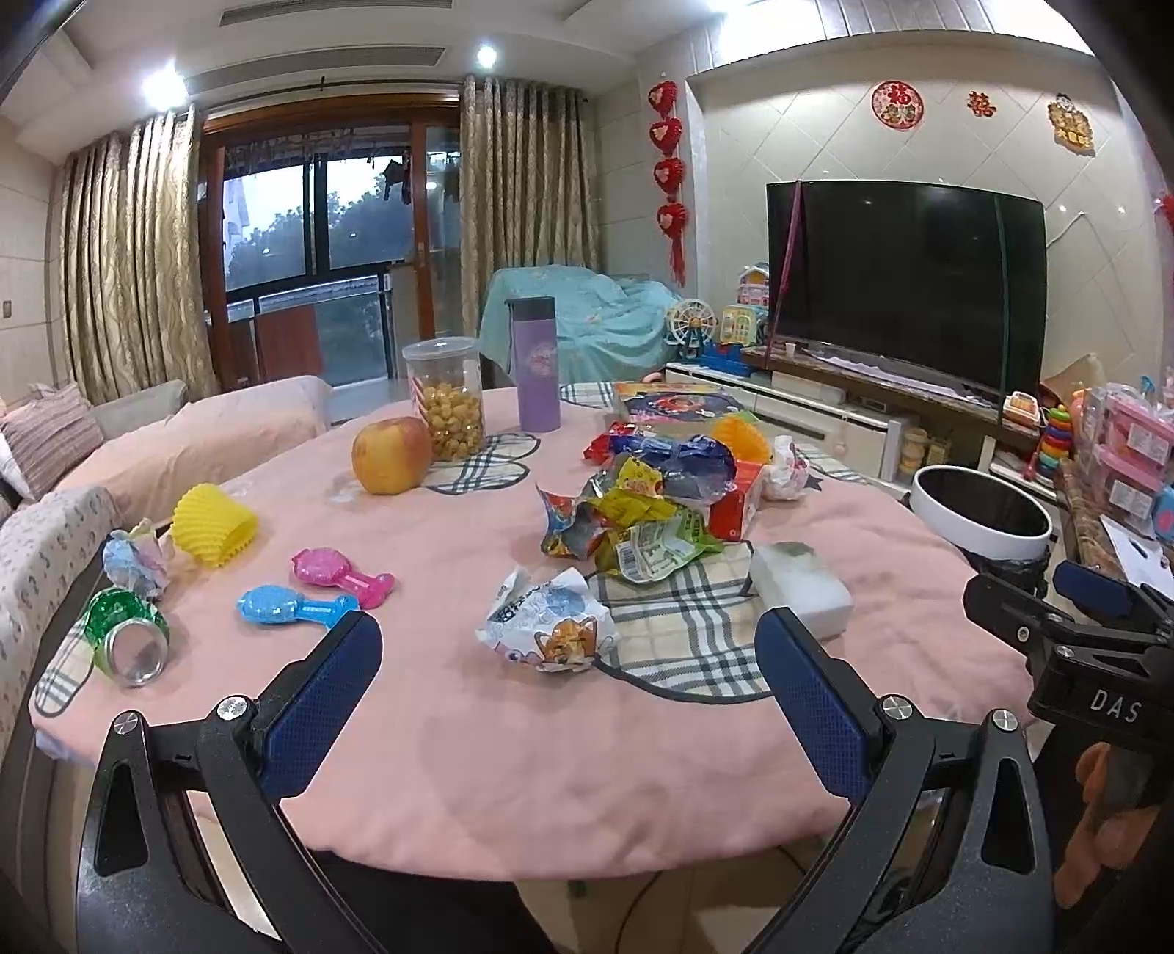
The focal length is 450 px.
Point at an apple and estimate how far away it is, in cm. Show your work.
Position in the image: (391, 456)
Edges: (385, 420), (402, 493)
Span in pixels = √((402 − 385)² + (493 − 420)²) = 75 px
Real span ≈ 8.0 cm
Distance from the camera = focal length × real span / span in pixels = 450 × 8.0 / 75 = 48.0 cm
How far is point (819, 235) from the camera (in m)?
1.386
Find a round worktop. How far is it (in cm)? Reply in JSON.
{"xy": [456, 771], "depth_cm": 18.4}
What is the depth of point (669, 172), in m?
1.952
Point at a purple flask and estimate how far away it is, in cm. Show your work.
Position in the image: (538, 364)
Edges: (510, 367), (558, 363)
Span in pixels = √((558 − 510)² + (367 − 363)²) = 48 px
Real span ≈ 6.8 cm
Distance from the camera = focal length × real span / span in pixels = 450 × 6.8 / 48 = 63.8 cm
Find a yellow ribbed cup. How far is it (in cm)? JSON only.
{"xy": [213, 525], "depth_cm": 33.2}
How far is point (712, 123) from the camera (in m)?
1.760
